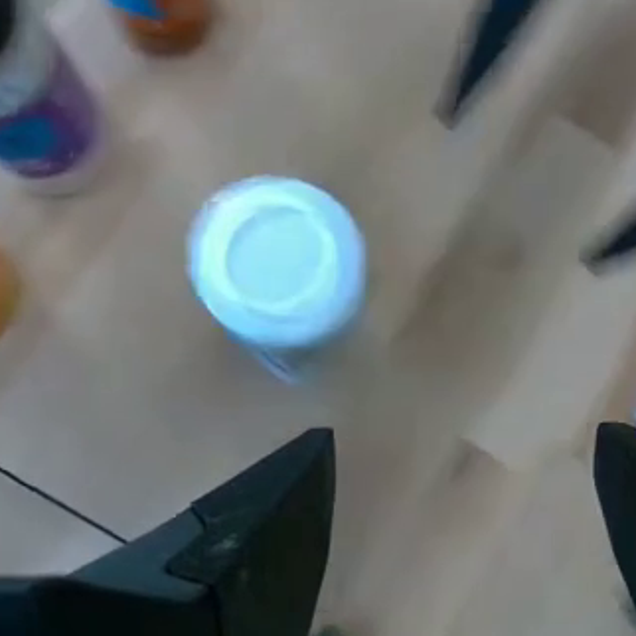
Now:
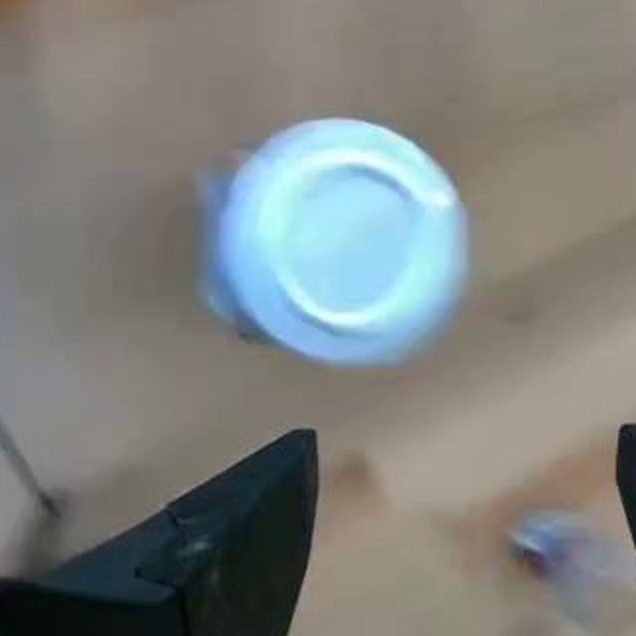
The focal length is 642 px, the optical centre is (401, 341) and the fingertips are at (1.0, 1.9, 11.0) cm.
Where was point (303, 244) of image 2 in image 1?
[244, 274]
